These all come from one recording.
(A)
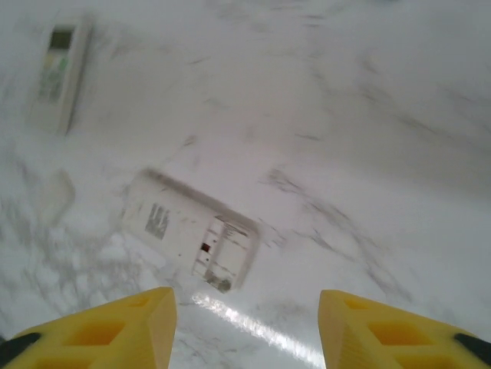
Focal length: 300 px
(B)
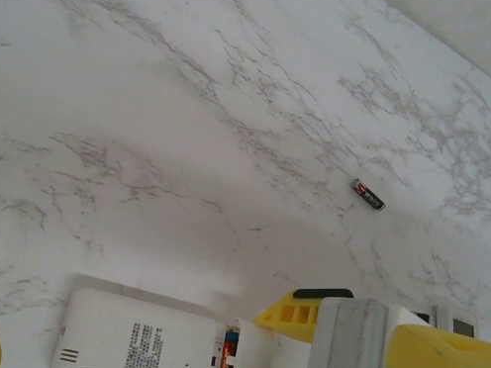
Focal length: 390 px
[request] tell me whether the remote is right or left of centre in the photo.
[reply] left
